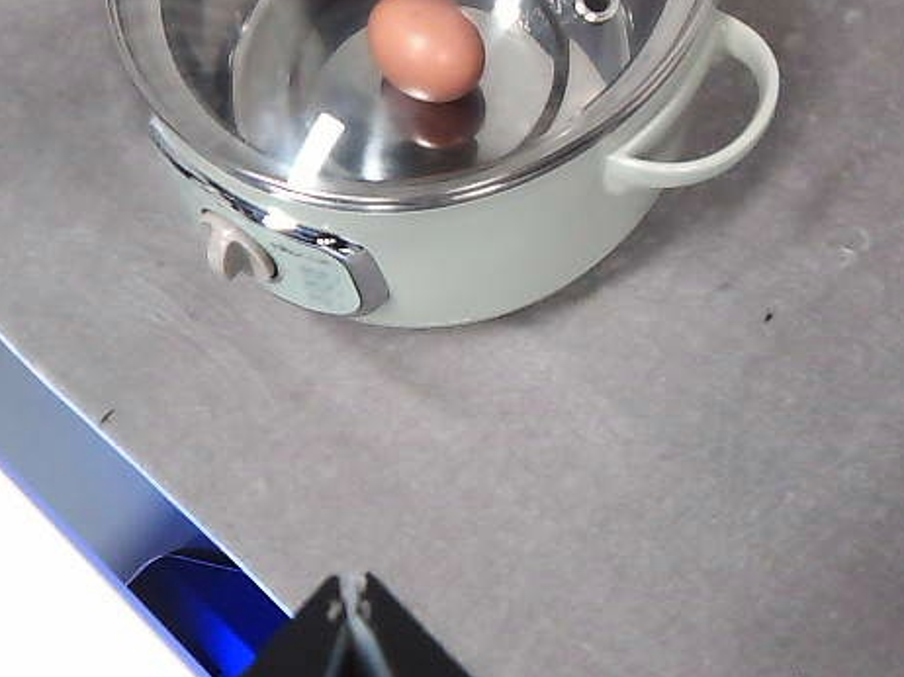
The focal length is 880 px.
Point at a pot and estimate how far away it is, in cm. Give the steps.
Location: (496, 272)
Endpoints: (157, 144), (754, 144)
Size in pixels = 754 - 157 = 597 px
True size ≈ 22.6 cm
Depth = focal length × true size / size in pixels = 880 × 22.6 / 597 = 33.3 cm
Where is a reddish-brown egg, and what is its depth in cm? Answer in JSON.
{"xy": [423, 42], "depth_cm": 38.3}
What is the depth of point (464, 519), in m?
0.418
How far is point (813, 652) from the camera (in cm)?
37.8
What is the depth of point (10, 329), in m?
0.480
